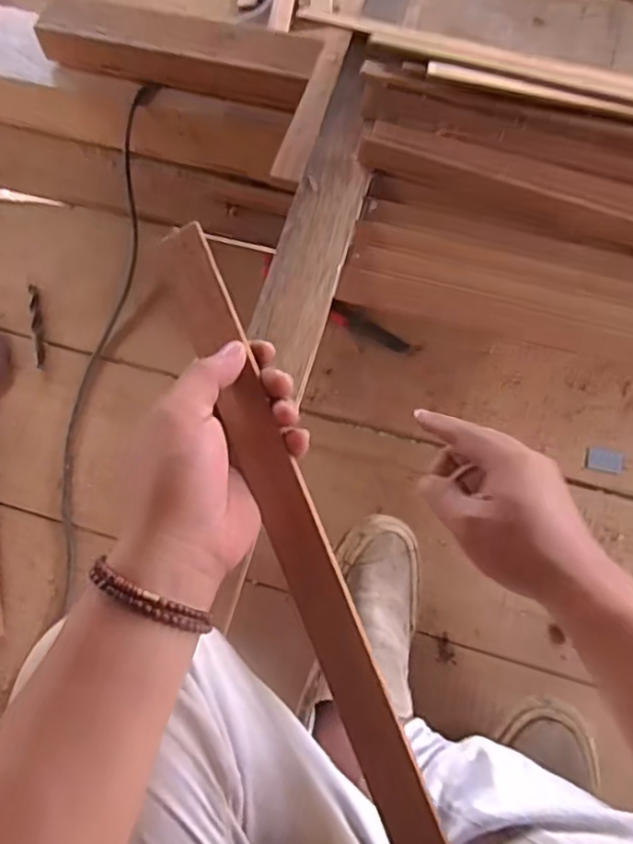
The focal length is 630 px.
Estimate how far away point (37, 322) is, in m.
0.750
